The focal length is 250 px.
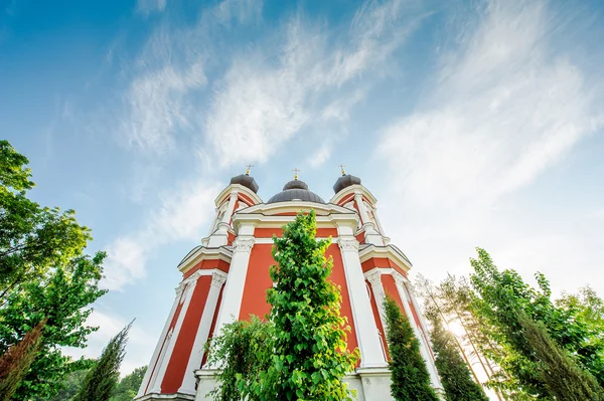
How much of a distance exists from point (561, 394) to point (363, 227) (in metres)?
12.4

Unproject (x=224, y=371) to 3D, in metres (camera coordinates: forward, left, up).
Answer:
(6.83, 2.07, -4.59)

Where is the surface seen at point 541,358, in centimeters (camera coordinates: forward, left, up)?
(568, -534, -353)

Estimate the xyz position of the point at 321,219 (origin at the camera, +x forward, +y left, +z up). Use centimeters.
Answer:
(1446, -112, -109)

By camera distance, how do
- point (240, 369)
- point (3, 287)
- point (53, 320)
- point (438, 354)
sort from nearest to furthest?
point (240, 369) < point (53, 320) < point (438, 354) < point (3, 287)

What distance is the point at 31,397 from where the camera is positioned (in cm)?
772

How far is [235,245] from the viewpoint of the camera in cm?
1301

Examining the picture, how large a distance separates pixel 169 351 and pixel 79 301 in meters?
4.34

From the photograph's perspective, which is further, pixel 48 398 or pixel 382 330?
pixel 382 330

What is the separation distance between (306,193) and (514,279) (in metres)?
13.7

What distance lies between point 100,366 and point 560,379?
14.2 metres

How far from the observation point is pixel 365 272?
47.3 ft

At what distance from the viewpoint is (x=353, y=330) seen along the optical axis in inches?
416

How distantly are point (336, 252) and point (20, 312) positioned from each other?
12.0 metres

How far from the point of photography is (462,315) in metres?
18.6

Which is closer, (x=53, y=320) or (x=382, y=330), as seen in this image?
(x=53, y=320)

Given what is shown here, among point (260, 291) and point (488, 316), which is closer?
point (488, 316)

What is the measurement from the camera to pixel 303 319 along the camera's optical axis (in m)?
5.21

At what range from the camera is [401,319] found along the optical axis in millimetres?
8914

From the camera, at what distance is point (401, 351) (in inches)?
330

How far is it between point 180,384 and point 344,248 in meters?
9.19

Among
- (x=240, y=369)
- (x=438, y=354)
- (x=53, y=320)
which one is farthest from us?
(x=438, y=354)

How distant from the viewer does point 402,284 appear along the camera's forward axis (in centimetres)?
1413
